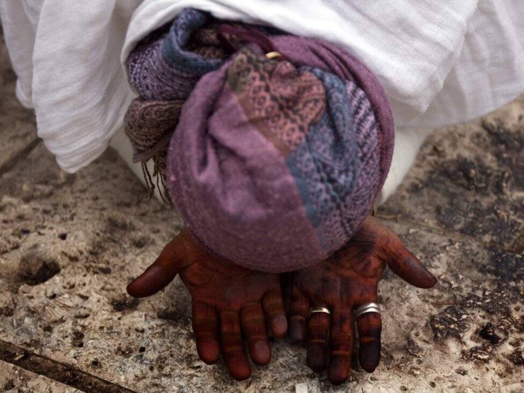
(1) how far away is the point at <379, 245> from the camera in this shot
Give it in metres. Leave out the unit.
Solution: 0.922
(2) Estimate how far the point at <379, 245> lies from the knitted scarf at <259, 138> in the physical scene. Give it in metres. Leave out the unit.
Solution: 0.249
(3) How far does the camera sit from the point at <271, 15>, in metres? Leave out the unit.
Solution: 0.816
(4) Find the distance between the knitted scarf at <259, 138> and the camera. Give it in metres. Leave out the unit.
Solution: 0.729
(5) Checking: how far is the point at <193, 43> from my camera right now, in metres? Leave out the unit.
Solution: 0.815
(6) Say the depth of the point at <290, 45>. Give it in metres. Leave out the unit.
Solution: 0.804
